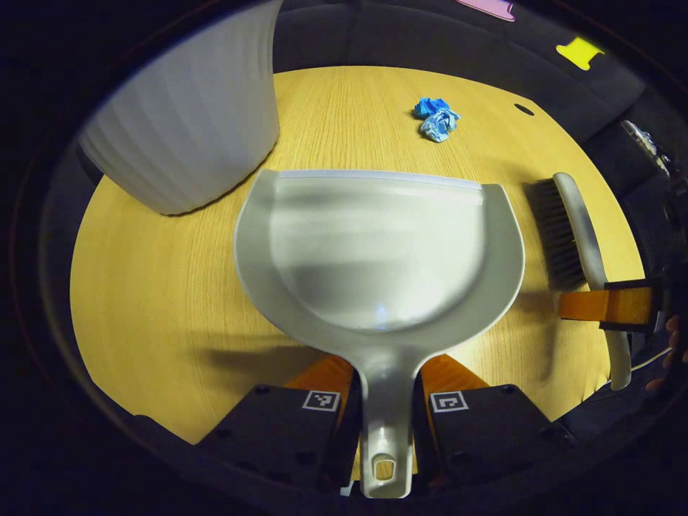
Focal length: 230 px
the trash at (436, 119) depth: 20.1 centimeters.
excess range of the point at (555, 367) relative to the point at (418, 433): 7.0 centimeters.
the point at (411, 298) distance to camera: 14.9 centimeters.
